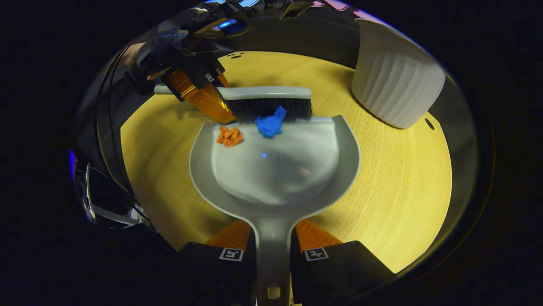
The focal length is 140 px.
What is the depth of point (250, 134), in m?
0.196
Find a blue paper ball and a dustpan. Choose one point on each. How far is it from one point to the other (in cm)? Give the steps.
Blue paper ball: at (270, 124), depth ~ 17.7 cm
Dustpan: at (275, 170), depth ~ 17.2 cm
Difference in the image plane ~ 6.9 cm
Depth difference = 17.7 - 17.2 = 0.5 cm
Total distance = sqrt(difference in the image plane**2 + depth difference**2) = sqrt(6.9**2 + 0.5**2) = 6.9 cm
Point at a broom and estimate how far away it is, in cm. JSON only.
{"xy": [264, 102], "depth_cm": 17.1}
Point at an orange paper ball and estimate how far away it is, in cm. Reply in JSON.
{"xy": [229, 136], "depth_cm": 19.1}
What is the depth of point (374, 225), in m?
0.124
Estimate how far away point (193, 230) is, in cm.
14.9
